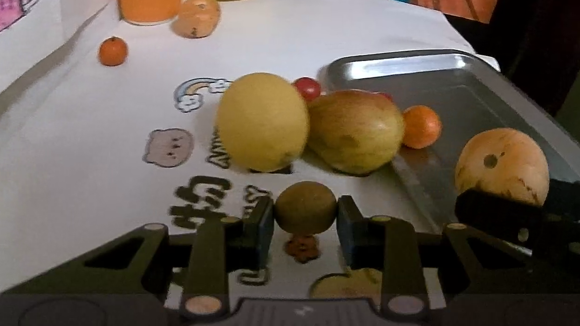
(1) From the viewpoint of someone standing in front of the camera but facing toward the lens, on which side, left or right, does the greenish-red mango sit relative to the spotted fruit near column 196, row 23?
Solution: Left
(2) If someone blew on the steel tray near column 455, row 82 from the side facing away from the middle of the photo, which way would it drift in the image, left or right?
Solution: Left
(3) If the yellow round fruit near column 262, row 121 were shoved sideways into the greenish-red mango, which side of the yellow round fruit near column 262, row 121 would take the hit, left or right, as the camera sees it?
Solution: Right
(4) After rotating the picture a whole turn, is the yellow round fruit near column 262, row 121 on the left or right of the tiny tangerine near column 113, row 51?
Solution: Right
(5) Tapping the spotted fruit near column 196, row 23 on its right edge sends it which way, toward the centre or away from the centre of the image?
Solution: Away from the centre
